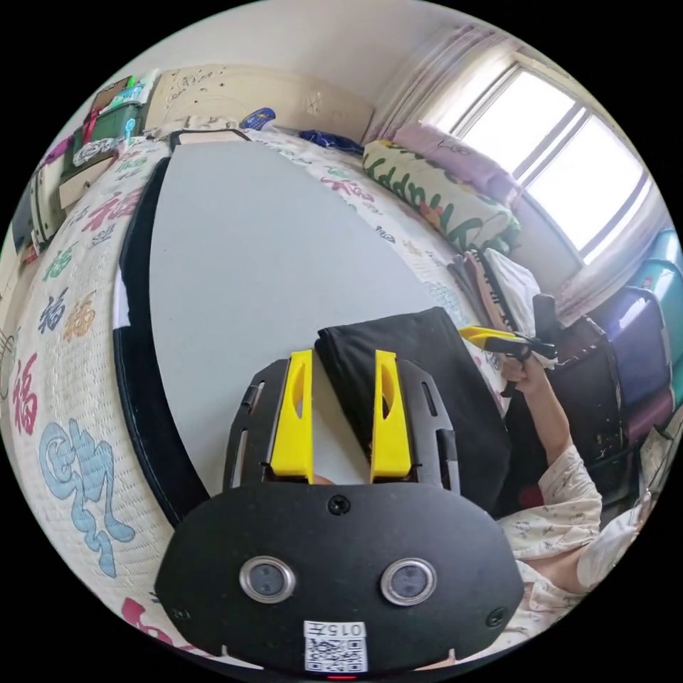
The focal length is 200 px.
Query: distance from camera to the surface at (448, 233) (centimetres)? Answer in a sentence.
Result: Looking through the camera, the surface at (448, 233) is about 88.8 centimetres away.
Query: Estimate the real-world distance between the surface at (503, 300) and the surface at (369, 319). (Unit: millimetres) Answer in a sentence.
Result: A straight line from the surface at (503, 300) to the surface at (369, 319) would be 557 millimetres long.
